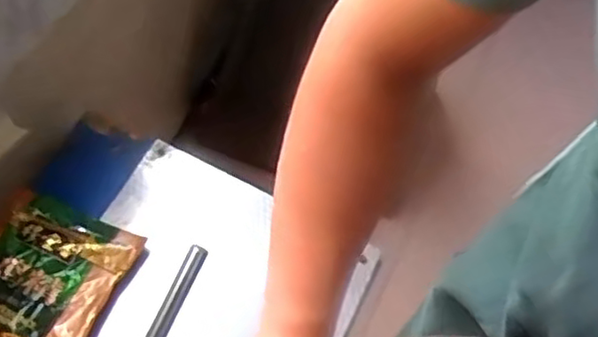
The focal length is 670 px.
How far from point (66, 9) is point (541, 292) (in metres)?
0.76

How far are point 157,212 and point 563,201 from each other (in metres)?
0.59

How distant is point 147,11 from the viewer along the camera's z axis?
1.18 m

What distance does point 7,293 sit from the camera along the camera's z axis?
2.701 ft

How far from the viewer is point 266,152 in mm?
1573

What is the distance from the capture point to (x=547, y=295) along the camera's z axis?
0.45m

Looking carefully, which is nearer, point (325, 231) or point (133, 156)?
point (325, 231)

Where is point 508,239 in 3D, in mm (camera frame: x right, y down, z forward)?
(174, 59, 567)

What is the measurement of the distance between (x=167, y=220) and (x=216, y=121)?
62.9cm

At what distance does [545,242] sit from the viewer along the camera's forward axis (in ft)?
1.57

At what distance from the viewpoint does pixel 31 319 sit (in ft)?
2.67

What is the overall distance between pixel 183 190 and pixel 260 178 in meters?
0.60

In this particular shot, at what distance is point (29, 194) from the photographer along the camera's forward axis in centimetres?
92.2

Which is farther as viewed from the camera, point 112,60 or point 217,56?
point 217,56

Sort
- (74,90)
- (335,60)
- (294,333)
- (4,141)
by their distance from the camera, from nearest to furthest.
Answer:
(335,60)
(294,333)
(4,141)
(74,90)

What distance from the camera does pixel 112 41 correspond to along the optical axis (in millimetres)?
1106

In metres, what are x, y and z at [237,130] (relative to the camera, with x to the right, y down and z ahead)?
(-0.142, -0.087, 1.553)

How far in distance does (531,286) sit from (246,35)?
3.717 feet

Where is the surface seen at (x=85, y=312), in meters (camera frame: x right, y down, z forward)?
(-0.271, 0.183, 0.838)

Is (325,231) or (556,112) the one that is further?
(556,112)

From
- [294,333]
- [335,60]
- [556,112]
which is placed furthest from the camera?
[556,112]

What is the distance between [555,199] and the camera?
49.5cm
